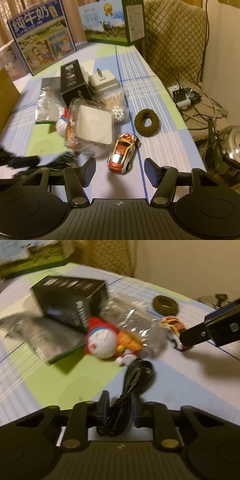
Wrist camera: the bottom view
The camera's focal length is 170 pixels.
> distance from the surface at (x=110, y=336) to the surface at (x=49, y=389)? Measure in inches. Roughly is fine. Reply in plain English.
The 3D distance between the surface at (x=110, y=336) and the surface at (x=49, y=389) comes to 4 inches.
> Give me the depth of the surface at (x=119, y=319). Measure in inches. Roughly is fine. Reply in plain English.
Looking through the camera, the surface at (x=119, y=319) is about 8 inches away.
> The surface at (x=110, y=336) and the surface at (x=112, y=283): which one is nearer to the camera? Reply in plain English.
Out of the surface at (x=110, y=336) and the surface at (x=112, y=283), closest to the camera is the surface at (x=110, y=336).
